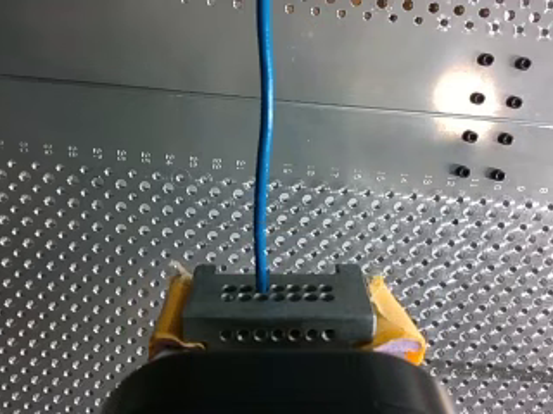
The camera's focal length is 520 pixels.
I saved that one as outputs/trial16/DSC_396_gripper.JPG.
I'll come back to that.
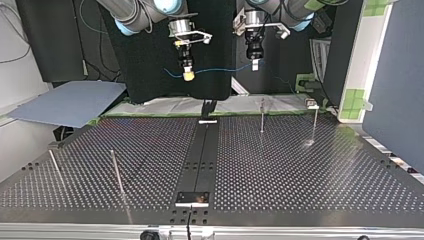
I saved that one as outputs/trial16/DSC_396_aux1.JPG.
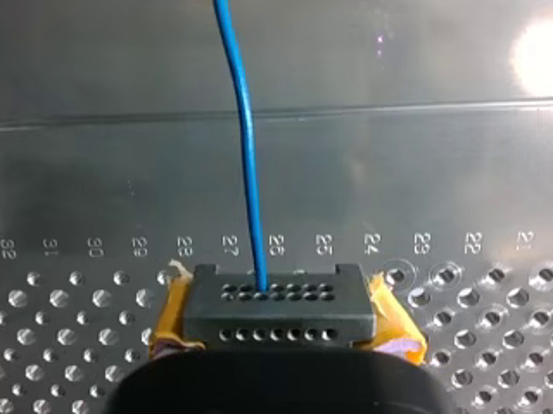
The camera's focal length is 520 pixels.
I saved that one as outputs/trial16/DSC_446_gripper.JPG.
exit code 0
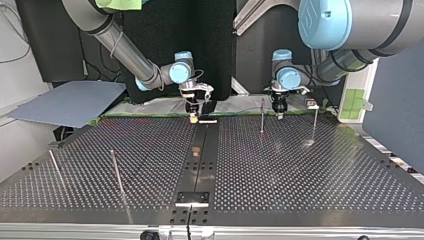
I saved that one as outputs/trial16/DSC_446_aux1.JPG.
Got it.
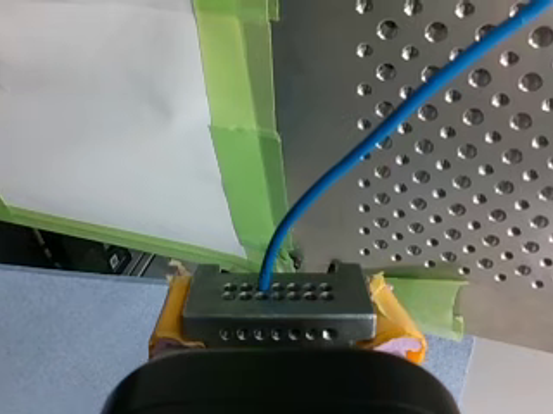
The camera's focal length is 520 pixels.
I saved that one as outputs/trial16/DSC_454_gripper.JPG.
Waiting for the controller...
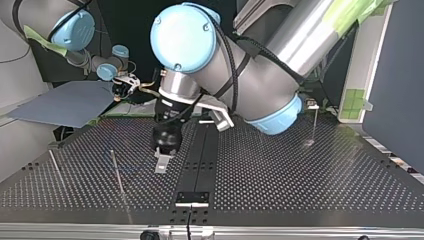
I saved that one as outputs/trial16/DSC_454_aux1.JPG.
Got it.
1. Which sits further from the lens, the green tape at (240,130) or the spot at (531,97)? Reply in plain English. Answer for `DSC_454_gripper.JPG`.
the green tape at (240,130)
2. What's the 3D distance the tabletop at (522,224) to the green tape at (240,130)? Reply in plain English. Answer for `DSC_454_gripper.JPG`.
It's about 0.16 m.
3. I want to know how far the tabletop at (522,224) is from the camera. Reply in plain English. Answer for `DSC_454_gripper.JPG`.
Depth: 0.28 m.
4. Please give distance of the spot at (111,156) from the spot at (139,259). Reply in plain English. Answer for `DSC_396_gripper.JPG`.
Around 0.09 m.
